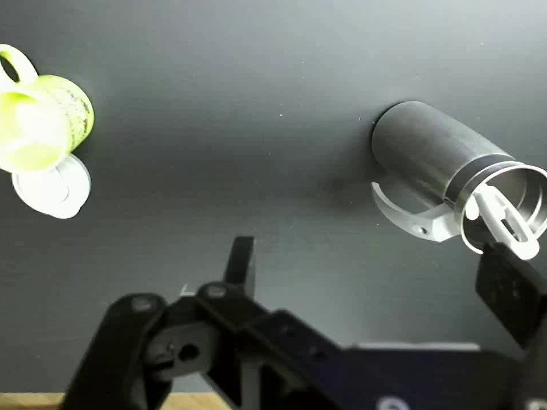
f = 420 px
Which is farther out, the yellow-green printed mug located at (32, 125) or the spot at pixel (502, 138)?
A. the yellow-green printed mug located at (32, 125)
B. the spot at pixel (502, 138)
B
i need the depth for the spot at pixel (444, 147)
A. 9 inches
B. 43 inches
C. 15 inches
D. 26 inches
C
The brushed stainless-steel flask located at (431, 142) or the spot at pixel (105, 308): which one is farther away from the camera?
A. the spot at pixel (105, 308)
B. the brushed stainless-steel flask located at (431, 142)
A
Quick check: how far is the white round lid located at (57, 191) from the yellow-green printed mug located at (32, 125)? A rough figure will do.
3 inches
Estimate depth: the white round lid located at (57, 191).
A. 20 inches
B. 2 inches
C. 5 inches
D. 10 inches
A
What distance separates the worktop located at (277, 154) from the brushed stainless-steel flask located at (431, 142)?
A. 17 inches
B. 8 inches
B
